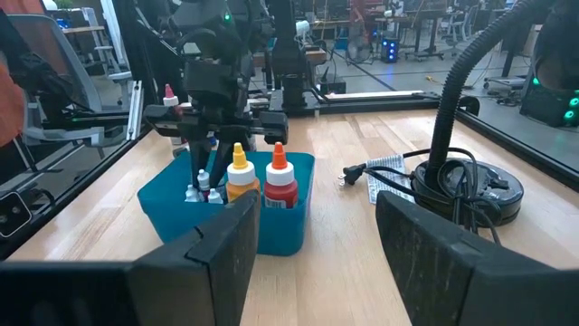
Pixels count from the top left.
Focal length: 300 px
sideways and up-down fingertip shift to the teal tray at (175, 215)	13.0 cm to the left, then 10.1 cm down.
fingertip-to-red-capped bottle at (280, 188) lateral offset	2.1 cm to the left.
the red-capped bottle at (280, 188) along-axis distance ahead of gripper	15.2 cm.
tool tip to the teal tray at (175, 215) along axis	16.9 cm.
